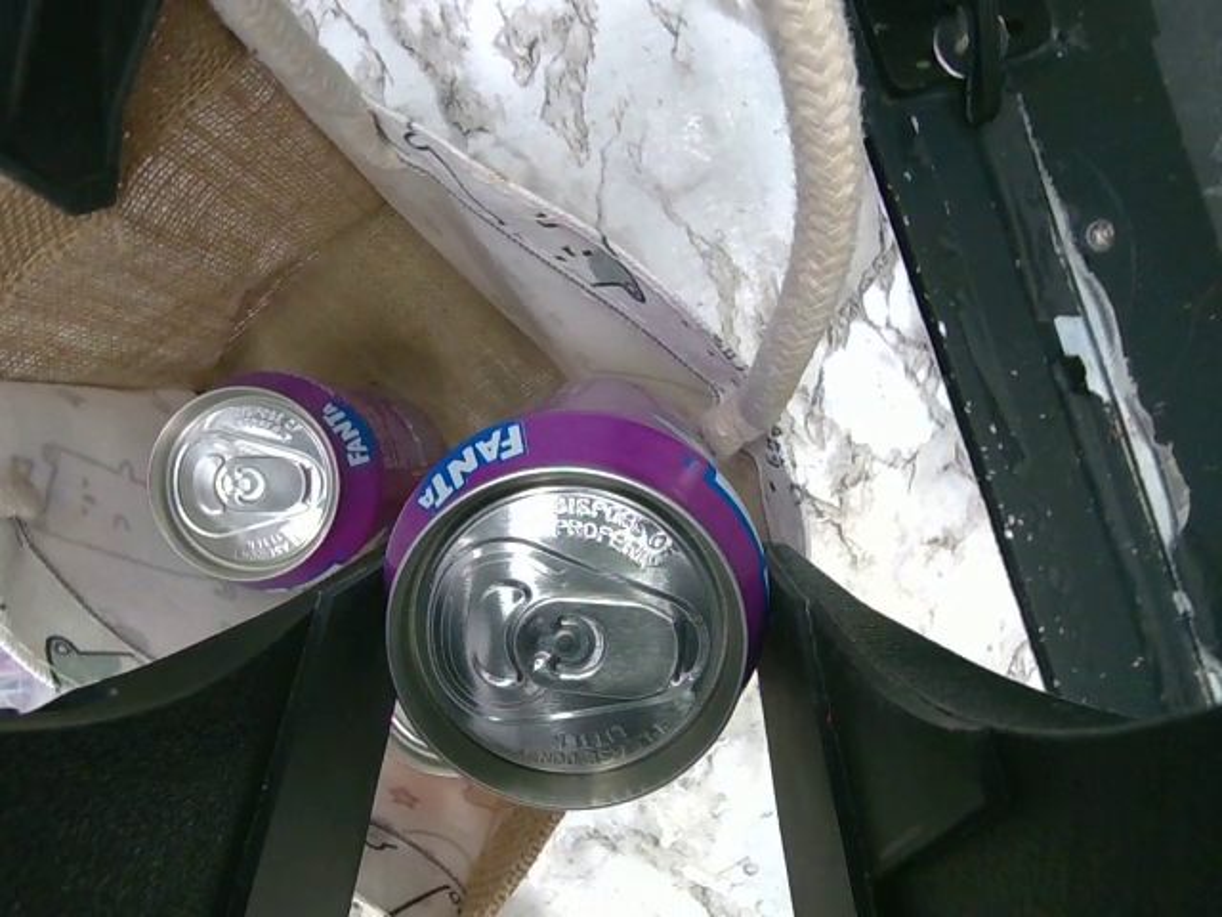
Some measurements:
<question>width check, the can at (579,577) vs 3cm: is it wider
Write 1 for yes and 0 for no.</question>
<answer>1</answer>
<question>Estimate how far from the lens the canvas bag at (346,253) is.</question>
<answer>31.4cm.</answer>
